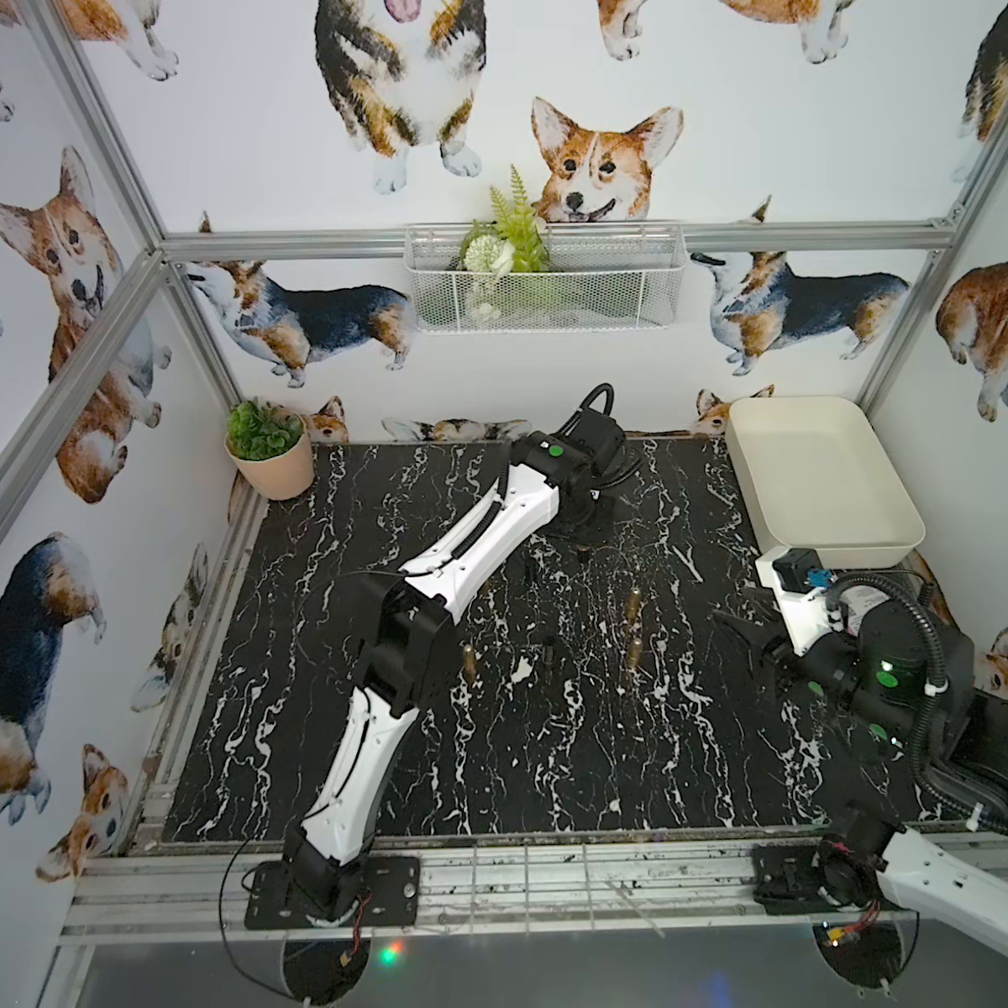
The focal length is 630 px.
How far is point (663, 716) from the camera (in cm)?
88.9
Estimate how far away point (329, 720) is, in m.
0.889
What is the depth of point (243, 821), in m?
0.809
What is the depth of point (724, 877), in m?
0.770
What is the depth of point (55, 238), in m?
0.750
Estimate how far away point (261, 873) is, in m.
0.765
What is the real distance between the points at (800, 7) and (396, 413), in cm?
86.6
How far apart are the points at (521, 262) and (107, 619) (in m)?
0.715
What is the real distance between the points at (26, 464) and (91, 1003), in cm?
60.1
